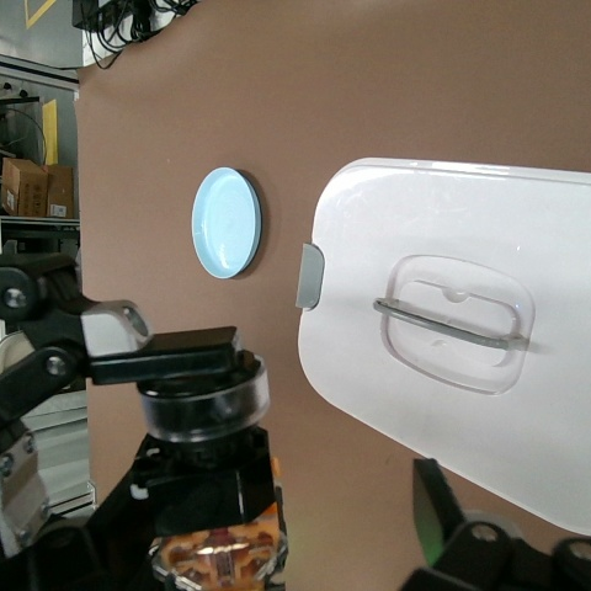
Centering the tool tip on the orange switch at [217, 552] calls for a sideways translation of 1.3 cm to the left.
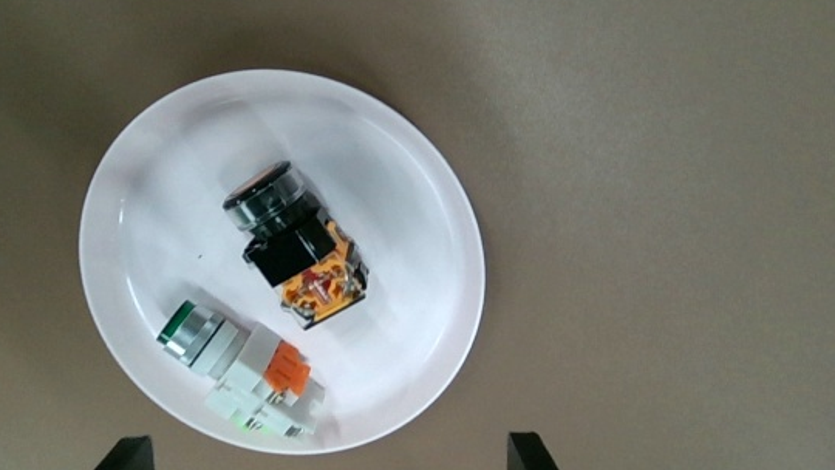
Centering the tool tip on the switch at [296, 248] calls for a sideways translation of 1.9 cm to the left.
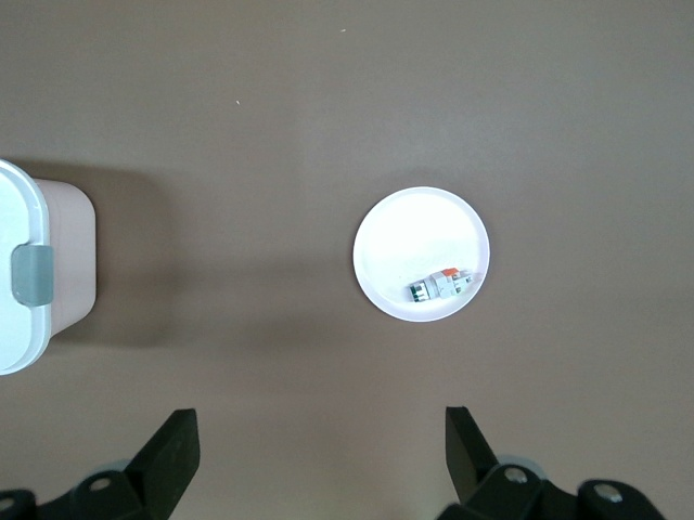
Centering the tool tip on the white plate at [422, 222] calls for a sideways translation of 11.4 cm to the right.
